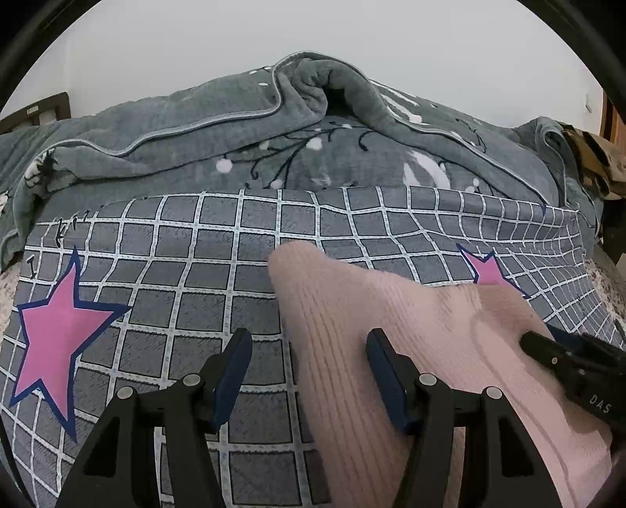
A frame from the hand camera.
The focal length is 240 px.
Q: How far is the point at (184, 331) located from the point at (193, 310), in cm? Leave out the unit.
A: 1.9
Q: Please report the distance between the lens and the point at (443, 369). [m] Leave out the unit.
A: 0.110
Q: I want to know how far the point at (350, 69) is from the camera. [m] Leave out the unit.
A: 0.221
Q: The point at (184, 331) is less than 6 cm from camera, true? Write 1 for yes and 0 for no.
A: 0
